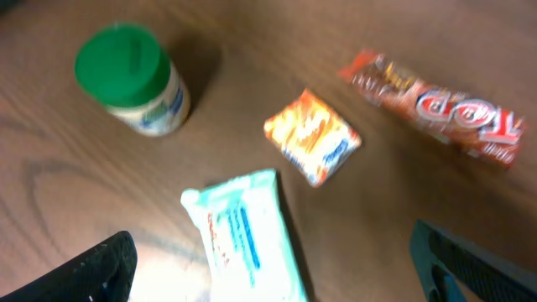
Operator: If you pull the jar toward the centre of the photo, on which side of it are you, right or left?
A) right
B) left
Robot: A
Operator: If you nudge a selection box from the jar to the wipes pack on this image using arrow keys, do you press right or left?
A) left
B) right
Robot: B
Operator: Would taping a card over the right half of the image leave the red wrapper mostly uncovered?
A) yes
B) no
Robot: B
Operator: In a left-right mirrored copy of the photo, which side of the red wrapper is the wipes pack on, left or right?
A) right
B) left
Robot: A
